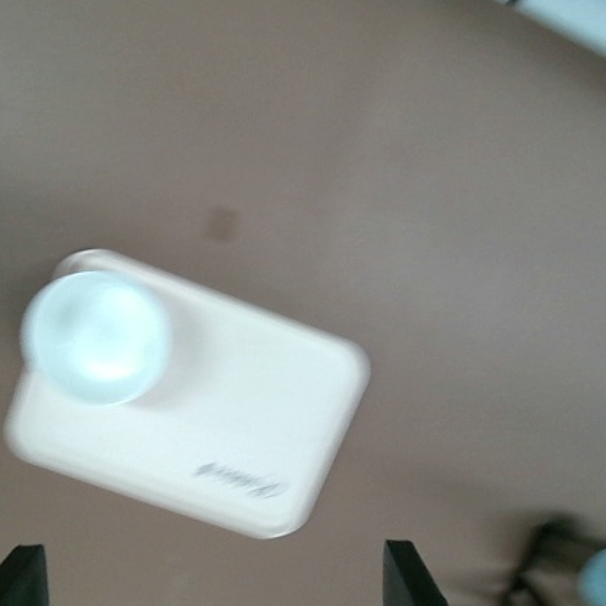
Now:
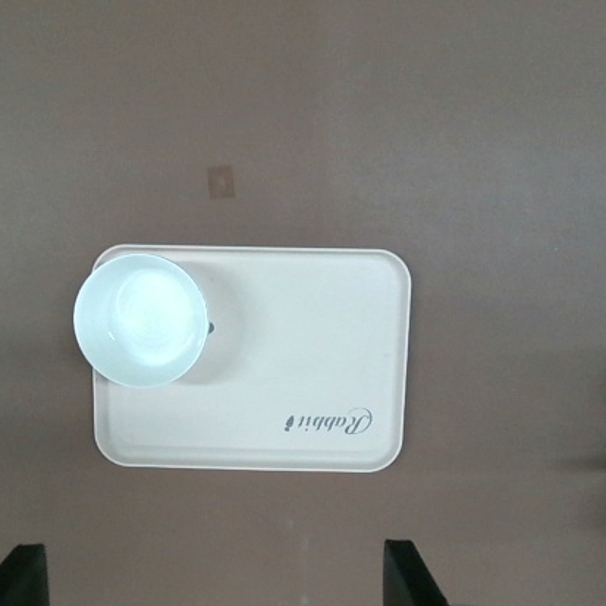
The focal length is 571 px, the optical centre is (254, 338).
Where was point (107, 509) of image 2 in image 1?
[1, 494]
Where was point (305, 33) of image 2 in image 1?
[352, 115]
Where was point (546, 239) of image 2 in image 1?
[491, 383]
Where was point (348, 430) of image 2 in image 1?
[257, 492]
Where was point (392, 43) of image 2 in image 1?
[426, 157]
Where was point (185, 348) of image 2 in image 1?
[132, 373]
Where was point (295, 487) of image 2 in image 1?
[190, 528]
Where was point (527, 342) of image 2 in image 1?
[442, 465]
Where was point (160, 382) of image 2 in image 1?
[97, 401]
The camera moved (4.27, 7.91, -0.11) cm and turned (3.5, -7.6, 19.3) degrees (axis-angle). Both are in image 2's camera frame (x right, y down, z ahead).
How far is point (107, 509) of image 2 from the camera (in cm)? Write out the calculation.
Match in image 1: (1, 494)
Lens distortion: small
Without the rotation = (1, 494) rotated by (-3.5, 7.6, -19.3) degrees = (150, 586)
Parallax in y = 586 - 509 = 77 px
Pixels from centre = 586 - 338 = 248 px
Depth = (focal length * move down - pixels from centre * move ahead) / parallax = (571 * 7.91 - 248 * (-0.11)) / 77 = (4516.61 - (-27.28)) / 77 = 4543.89 / 77 = 59.0 cm
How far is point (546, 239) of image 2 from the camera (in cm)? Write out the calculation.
Match in image 1: (491, 383)
Lens distortion: small
Without the rotation = (491, 383) rotated by (-3.5, 7.6, -19.3) degrees = (593, 322)
Parallax in y = 322 - 239 = 83 px
Pixels from centre = 322 - 338 = -16 px
Depth = (focal length * move down - pixels from centre * move ahead) / parallax = (571 * 7.91 - (-16) * (-0.11)) / 83 = (4516.61 - 1.76) / 83 = 4514.85 / 83 = 54.4 cm
